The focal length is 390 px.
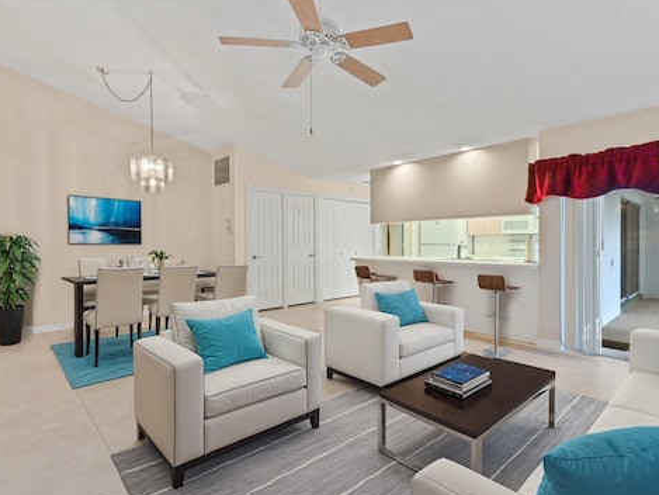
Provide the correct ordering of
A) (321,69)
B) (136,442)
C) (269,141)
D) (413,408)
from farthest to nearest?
(269,141), (321,69), (136,442), (413,408)

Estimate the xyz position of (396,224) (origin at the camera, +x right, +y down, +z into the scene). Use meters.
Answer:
(1.25, -0.42, 6.97)

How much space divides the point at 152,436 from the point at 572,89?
4252mm

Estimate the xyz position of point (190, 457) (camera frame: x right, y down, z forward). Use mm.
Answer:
(-723, 1114, 2137)

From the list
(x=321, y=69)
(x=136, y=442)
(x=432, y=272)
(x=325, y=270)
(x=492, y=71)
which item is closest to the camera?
(x=136, y=442)

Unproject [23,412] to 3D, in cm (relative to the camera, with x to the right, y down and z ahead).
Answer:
(-227, 124, 316)

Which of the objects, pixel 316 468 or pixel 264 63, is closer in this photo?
pixel 316 468

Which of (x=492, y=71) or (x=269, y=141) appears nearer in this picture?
(x=492, y=71)

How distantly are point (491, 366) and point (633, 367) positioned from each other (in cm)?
93

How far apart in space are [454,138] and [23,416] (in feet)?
16.3

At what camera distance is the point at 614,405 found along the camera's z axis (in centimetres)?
189

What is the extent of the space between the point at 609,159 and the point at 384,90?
2416mm

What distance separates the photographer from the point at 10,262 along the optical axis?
206 inches

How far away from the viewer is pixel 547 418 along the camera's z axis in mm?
2625

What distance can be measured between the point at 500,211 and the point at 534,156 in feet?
2.58

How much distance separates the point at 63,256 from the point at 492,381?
19.8ft

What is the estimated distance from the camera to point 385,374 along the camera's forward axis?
309 cm

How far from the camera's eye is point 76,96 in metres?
6.04

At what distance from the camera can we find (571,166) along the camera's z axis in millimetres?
3987

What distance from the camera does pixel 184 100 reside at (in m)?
5.55

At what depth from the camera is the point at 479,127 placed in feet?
14.5

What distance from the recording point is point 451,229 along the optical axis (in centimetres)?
648

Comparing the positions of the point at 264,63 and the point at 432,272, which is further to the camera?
the point at 432,272
